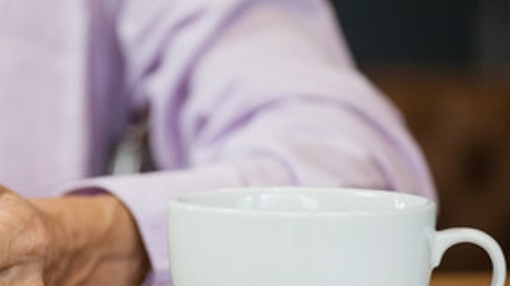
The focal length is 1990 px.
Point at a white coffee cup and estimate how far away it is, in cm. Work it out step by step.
Location: (312, 272)
Edges: (173, 268), (503, 275)
Size in pixels = sqrt((503 - 173)^2 + (275 - 268)^2) = 330 px
Physical size ≈ 11.3 cm
Distance = focal length * physical size / size in pixels = 1990 * 11.3 / 330 = 68.1 cm
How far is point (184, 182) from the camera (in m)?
0.917
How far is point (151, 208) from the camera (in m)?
0.898
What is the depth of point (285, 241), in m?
0.671
